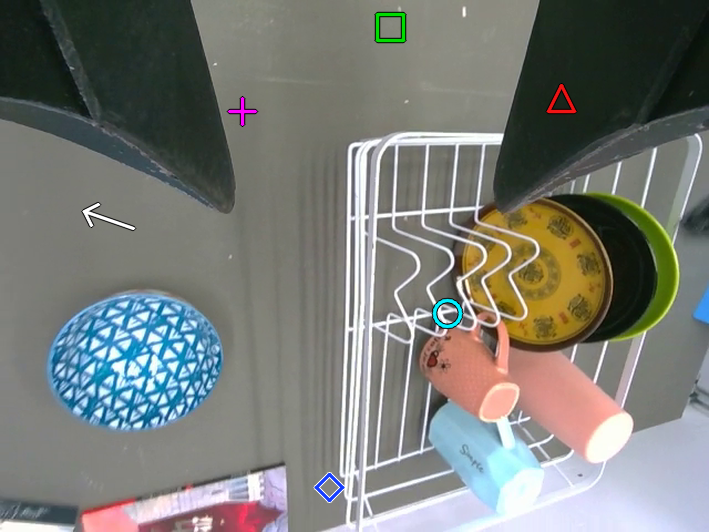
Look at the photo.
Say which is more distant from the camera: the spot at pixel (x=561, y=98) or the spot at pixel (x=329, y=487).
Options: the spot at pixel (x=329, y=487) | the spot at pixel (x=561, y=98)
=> the spot at pixel (x=329, y=487)
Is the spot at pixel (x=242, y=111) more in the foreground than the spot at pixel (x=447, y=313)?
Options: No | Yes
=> Yes
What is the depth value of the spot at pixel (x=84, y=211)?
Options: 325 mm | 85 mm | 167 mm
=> 325 mm
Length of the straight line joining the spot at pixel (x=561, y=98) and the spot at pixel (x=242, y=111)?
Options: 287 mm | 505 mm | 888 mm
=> 287 mm
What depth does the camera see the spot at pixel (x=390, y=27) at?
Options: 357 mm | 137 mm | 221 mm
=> 357 mm
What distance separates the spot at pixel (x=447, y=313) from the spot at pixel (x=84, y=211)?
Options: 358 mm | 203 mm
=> 358 mm
